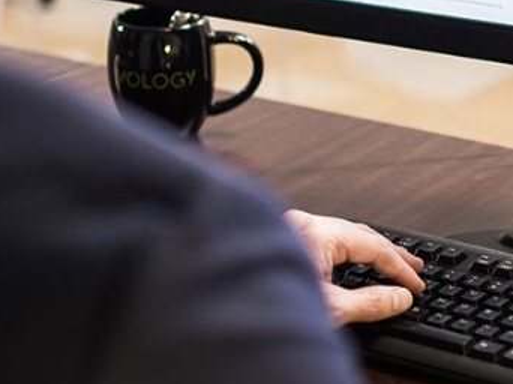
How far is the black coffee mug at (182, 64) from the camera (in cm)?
164.1
